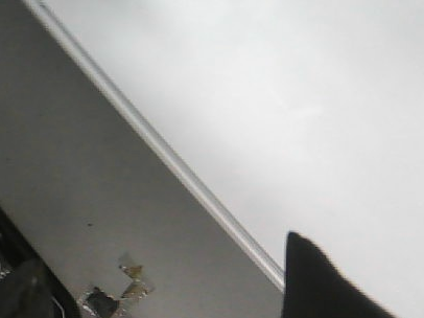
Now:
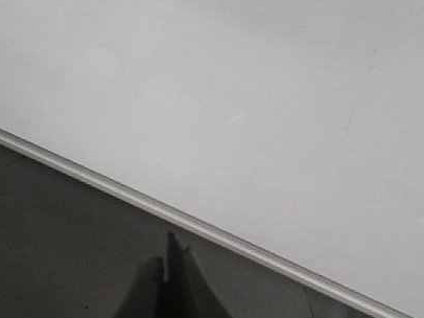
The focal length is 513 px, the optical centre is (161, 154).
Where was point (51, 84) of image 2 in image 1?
[156, 33]
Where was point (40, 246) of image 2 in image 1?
[70, 151]
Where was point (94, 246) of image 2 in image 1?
[120, 174]
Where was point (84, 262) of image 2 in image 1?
[104, 184]
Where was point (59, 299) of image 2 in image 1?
[68, 208]
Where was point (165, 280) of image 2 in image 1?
on the gripper
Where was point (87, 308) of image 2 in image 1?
[90, 228]
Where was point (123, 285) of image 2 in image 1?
[132, 222]
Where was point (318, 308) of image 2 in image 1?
out of view
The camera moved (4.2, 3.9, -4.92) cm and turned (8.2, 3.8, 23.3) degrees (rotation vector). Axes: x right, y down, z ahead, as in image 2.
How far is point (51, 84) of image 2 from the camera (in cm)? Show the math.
Same point in image 1: (156, 33)
Lens distortion: small
With the camera's turn undone = (156, 33) rotated by (-8.2, -3.8, -23.3) degrees = (91, 124)
Shift in x = 91 - 51 = 40 px
Pixels from centre = 91 - 161 = -70 px
Depth = (focal length * move right - pixels from centre * move ahead) / shift = (513 * 4.2 - (-70) * (-4.92)) / 40 = (2154.6 - 344.4) / 40 = 1810.2 / 40 = 45.3 cm
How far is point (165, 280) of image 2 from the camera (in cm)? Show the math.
Same point in image 1: it moves with the camera, so can't triangulate
Depth by eye ~ 10.0 cm
